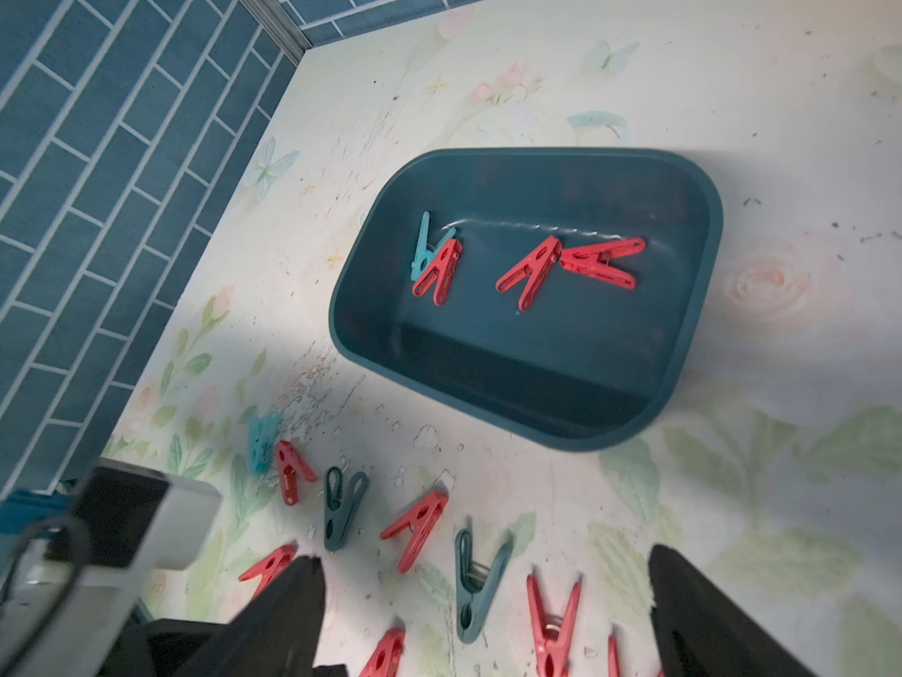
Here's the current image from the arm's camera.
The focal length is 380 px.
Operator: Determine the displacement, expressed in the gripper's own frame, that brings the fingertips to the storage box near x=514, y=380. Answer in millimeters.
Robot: Go 27 mm right, 54 mm down and 176 mm forward.
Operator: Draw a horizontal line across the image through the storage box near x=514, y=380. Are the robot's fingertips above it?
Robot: No.
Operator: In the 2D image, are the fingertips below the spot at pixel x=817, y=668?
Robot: No.
